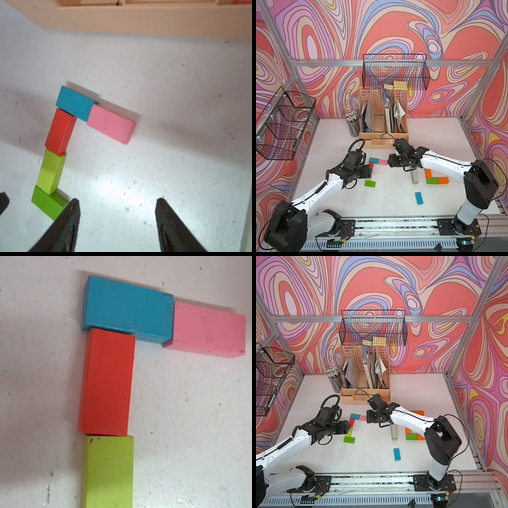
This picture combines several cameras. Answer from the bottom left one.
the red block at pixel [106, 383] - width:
3 cm
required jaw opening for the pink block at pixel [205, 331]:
3 cm
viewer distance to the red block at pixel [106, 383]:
16 cm
